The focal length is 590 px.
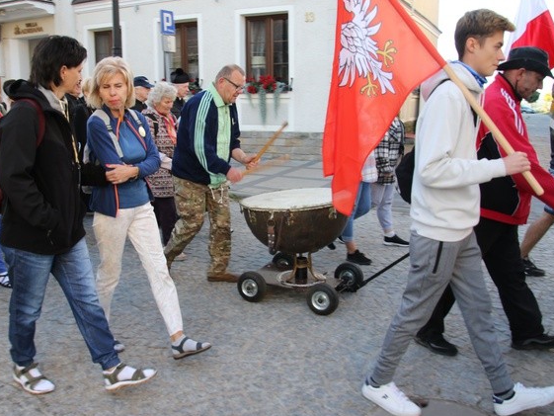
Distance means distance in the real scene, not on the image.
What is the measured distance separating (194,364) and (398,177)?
1.71 meters

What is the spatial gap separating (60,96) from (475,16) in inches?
87.2

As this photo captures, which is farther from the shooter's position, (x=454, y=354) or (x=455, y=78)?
(x=454, y=354)

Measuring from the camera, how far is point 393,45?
290 centimetres

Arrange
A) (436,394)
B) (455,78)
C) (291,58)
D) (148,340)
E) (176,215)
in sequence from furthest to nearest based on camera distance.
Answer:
1. (291,58)
2. (176,215)
3. (148,340)
4. (436,394)
5. (455,78)

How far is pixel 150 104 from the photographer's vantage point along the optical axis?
6015 millimetres

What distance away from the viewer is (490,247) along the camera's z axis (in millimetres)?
3650

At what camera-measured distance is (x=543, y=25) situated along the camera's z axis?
4646 mm

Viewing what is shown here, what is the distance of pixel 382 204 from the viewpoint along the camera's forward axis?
21.0ft

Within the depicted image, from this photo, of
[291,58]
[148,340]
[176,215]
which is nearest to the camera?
[148,340]

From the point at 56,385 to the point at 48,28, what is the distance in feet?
56.0

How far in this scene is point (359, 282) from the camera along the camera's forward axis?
469 cm

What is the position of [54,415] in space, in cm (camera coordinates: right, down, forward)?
(-120, 112, 312)

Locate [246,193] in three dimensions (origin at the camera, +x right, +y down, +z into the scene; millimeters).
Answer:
(-504, -243, 9595)

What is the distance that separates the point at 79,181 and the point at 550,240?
5.28 m

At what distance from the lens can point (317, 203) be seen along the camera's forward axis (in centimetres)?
449

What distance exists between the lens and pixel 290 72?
14.4 meters

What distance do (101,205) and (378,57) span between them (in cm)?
185

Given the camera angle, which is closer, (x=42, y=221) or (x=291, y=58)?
(x=42, y=221)

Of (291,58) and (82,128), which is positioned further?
(291,58)

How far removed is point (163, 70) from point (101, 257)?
42.9ft

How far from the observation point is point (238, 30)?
14.9 m

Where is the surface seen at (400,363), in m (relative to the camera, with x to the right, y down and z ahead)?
(0.76, 0.96, 3.70)
